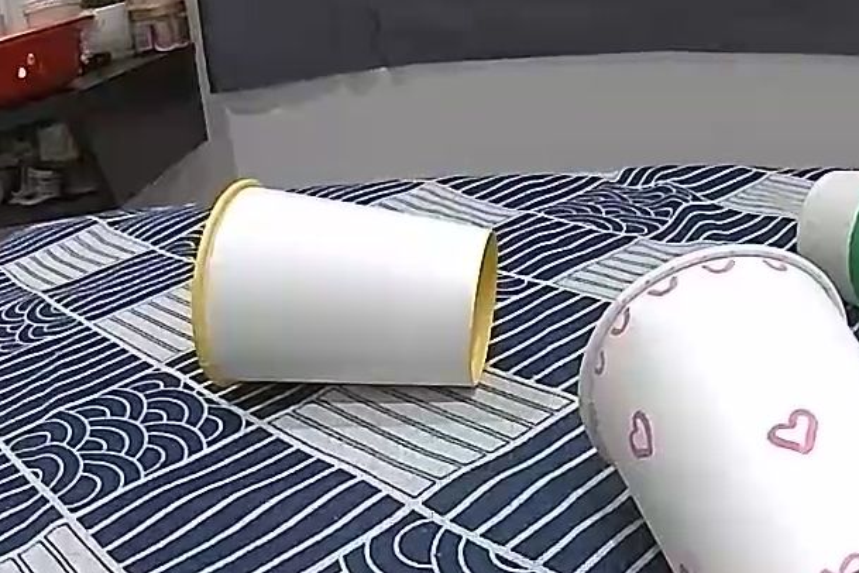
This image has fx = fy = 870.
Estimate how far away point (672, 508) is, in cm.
17.3
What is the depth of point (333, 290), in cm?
26.6
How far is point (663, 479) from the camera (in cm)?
17.6
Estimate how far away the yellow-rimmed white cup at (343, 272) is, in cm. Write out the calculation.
True span ≈ 6.0 cm
Opposite edges: (342, 386), (344, 202)
Span in pixels = √((344 − 342)² + (386 − 202)²) = 184 px
Depth = focal length × true span / span in pixels = 870 × 6.0 / 184 = 28.4 cm
